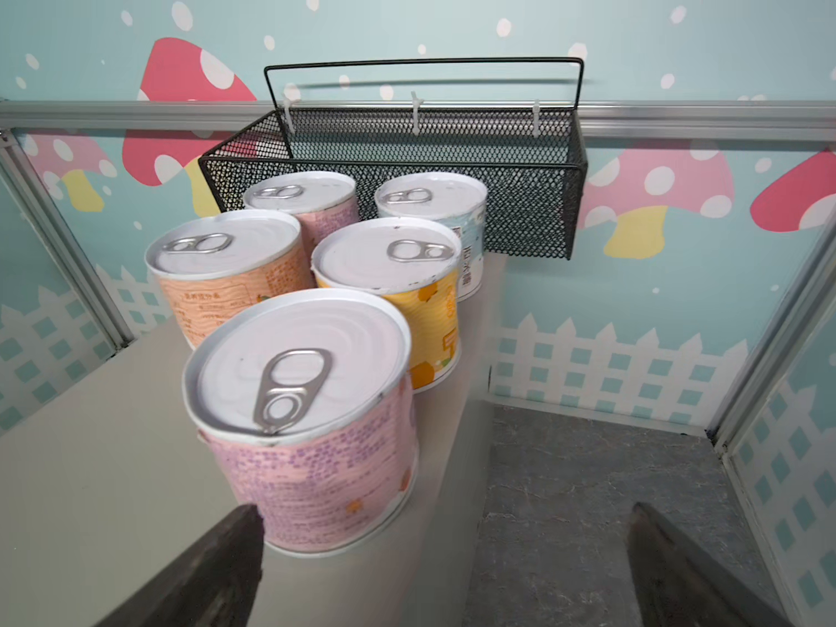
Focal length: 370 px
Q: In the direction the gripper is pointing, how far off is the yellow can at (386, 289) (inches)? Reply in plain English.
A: For the fingertips to be even with the yellow can at (386, 289), the arm must advance 3.5 in.
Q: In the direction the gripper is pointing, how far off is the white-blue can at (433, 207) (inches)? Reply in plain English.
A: For the fingertips to be even with the white-blue can at (433, 207), the arm must advance 7.0 in.
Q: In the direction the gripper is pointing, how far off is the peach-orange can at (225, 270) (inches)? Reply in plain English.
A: For the fingertips to be even with the peach-orange can at (225, 270), the arm must advance 4.1 in.
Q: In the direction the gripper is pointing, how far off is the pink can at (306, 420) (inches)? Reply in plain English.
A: For the fingertips to be even with the pink can at (306, 420), the arm must advance 0.9 in.
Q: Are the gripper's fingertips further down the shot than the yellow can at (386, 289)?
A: Yes.
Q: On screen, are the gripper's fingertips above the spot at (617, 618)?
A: Yes.
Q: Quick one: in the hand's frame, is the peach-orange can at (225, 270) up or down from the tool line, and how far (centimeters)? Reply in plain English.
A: The TCP, moving up or down in gripper coordinates to center on the peach-orange can at (225, 270), needs to go 2.8 cm up.
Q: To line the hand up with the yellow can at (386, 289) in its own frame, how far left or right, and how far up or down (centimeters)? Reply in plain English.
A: To center the yellow can at (386, 289) on the tool axis, the gripper moves 2.3 cm to the left and 2.5 cm up.
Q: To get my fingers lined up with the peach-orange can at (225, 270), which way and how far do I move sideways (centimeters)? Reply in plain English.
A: Taken left-right from the claw, the peach-orange can at (225, 270) is located 9.9 cm to the left.
